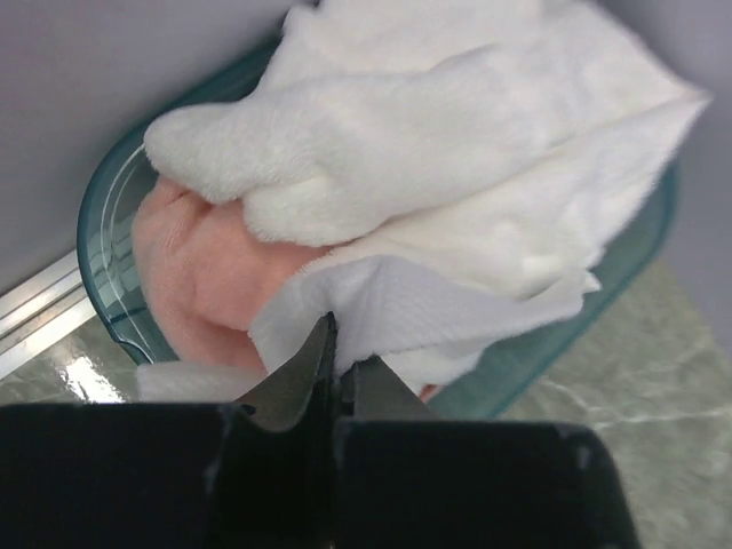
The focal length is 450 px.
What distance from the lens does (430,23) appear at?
0.793 ft

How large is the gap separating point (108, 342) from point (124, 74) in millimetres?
180

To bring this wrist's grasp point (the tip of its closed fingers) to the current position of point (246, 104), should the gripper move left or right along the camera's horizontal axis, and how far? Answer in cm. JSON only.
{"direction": "left", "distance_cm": 4.5}

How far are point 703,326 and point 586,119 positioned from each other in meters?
0.29

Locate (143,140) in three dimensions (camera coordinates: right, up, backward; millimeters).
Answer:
(-106, 66, -214)

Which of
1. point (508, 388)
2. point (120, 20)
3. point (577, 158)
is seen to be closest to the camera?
point (120, 20)

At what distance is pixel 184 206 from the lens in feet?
0.78

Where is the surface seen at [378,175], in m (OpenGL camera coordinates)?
(0.006, 0.043, -0.187)

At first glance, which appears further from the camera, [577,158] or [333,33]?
[577,158]

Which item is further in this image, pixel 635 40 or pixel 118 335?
pixel 635 40

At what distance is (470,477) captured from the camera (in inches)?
1.22

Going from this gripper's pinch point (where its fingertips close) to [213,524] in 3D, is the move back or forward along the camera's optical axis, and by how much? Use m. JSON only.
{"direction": "back", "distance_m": 0.114}

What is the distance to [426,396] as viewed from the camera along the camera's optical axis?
27.3 centimetres

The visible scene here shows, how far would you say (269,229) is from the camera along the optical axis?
200 millimetres

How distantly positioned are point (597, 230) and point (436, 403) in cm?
15.0

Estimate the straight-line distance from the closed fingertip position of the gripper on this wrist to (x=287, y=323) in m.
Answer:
0.02

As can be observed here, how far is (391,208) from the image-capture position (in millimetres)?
198

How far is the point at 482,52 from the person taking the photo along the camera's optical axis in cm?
19.9

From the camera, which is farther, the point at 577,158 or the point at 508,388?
the point at 508,388

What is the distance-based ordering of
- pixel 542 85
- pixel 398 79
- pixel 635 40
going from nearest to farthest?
pixel 398 79
pixel 542 85
pixel 635 40

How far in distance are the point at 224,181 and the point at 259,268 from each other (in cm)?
6.1

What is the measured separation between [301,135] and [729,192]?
1.120ft

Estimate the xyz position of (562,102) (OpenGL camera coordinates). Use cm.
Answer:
(9.9, 8.8, -22.3)

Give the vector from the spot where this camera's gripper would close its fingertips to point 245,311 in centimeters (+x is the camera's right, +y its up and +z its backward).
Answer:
(-5.7, 0.0, -8.7)

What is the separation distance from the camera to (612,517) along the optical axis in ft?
0.10

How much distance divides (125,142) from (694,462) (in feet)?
1.73

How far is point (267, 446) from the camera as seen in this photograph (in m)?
0.04
